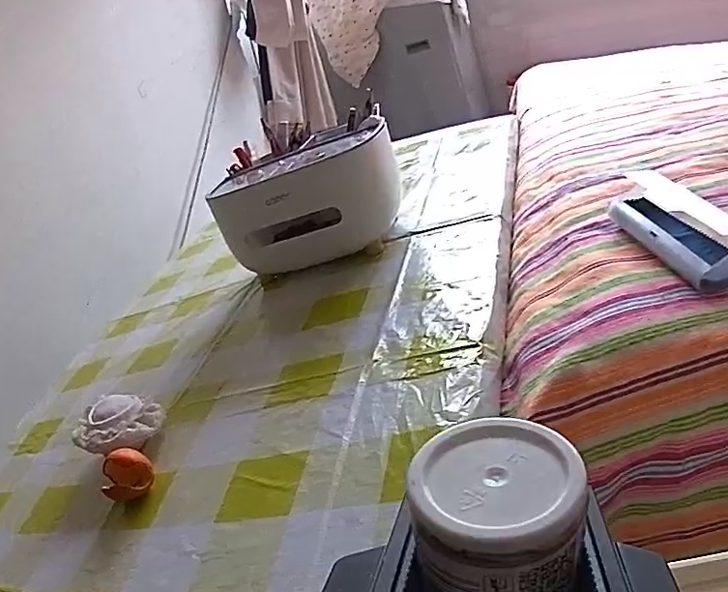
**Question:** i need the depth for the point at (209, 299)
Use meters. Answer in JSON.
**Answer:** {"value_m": 0.70}

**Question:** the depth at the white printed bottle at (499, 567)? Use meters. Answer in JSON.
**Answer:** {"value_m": 0.08}

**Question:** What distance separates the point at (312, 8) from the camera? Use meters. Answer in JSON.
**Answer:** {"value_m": 2.03}

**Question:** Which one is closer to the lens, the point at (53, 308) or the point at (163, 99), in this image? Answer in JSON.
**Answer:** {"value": "point at (53, 308)"}

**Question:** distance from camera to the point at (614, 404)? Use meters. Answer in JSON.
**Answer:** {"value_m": 0.32}

